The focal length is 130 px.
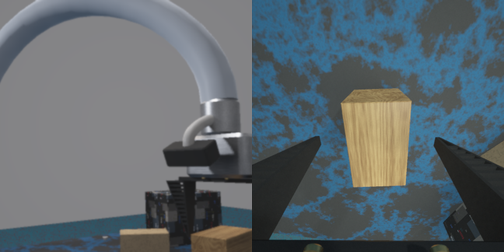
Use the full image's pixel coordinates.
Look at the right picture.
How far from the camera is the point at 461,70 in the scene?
13.9cm

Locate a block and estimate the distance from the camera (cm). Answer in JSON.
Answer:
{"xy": [377, 136], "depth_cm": 10.0}

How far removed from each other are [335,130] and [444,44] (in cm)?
15.1

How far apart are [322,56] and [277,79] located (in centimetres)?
5.5

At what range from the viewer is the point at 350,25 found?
0.401 ft

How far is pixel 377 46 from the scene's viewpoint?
0.129 meters

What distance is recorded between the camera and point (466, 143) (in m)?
0.175

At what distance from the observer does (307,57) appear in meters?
0.132

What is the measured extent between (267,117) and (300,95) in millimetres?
51

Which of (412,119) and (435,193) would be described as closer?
(412,119)

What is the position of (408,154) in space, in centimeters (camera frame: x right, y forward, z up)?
(4.3, 18.2, -3.9)

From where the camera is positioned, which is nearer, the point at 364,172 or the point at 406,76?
the point at 364,172

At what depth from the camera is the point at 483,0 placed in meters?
0.116

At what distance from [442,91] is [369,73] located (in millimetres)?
83

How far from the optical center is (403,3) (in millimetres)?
116

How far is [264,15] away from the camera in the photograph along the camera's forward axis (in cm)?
11.8

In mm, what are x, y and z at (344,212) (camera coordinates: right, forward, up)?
(-58, 230, -152)
